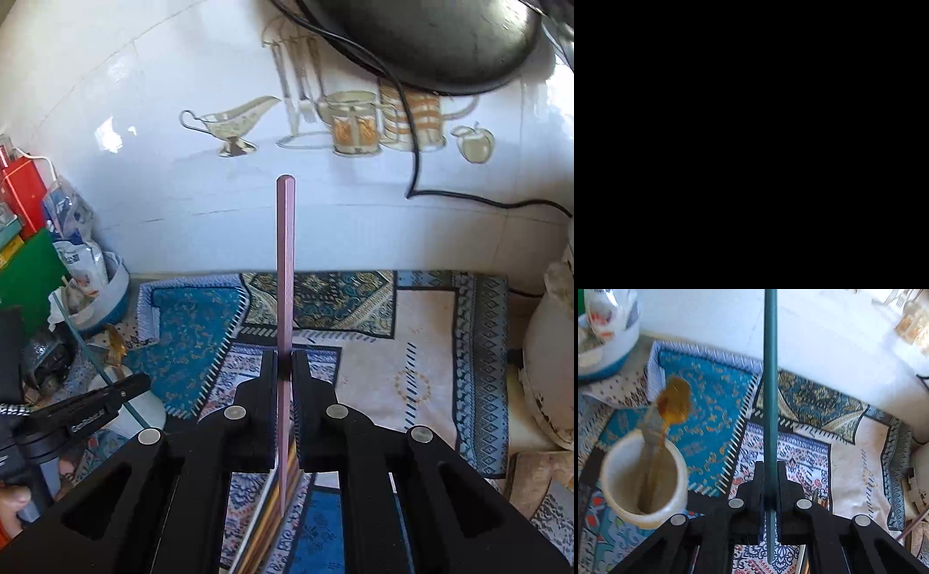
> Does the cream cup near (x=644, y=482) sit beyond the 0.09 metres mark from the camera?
Yes
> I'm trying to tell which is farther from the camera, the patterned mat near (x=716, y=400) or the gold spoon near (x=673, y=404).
patterned mat
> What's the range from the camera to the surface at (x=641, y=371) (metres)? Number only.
0.305
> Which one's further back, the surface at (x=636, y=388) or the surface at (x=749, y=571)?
surface at (x=636, y=388)
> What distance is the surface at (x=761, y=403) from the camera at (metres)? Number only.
0.359
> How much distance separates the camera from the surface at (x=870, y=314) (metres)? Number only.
0.213
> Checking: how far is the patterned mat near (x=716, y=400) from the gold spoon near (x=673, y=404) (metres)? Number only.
0.187
